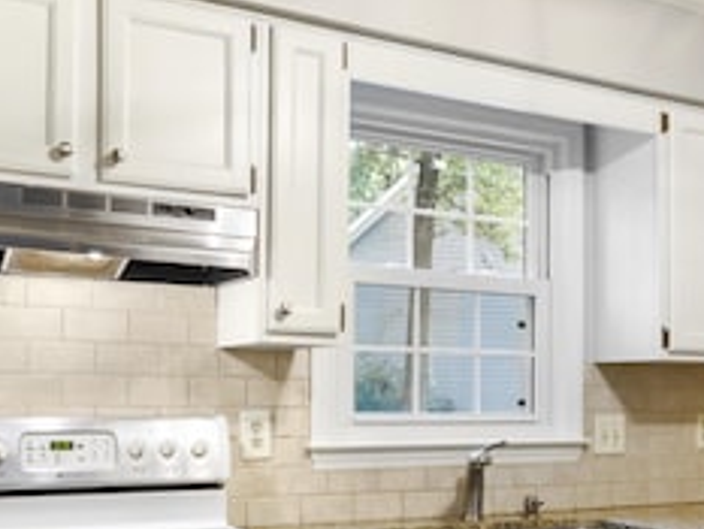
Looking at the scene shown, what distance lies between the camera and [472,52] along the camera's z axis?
2769 mm

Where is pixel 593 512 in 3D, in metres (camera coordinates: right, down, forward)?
(0.76, 0.78, 3.11)

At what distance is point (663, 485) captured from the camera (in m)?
3.32

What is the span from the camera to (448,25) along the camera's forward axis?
2.73 meters

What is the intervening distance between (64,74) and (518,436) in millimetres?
1681

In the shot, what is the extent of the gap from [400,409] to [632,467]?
2.83 feet

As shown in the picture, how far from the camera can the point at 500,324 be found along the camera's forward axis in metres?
3.19

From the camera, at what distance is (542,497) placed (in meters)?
3.07

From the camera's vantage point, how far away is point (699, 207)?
310cm

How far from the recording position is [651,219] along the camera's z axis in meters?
3.06

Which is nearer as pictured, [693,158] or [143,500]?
[143,500]

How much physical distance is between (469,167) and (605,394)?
0.85 meters

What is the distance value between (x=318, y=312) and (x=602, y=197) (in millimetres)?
1226

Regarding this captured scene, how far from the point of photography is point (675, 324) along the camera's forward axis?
301 centimetres

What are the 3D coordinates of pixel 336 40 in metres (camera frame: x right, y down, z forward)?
(-0.03, -0.53, 2.59)

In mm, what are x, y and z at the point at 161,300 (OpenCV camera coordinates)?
(-469, 97, 2583)

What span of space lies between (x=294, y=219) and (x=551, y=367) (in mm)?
1159

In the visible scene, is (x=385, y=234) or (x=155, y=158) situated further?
(x=385, y=234)

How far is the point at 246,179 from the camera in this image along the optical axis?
2.41 meters

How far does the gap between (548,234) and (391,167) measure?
0.58 metres

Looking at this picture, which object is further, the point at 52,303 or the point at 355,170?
the point at 355,170
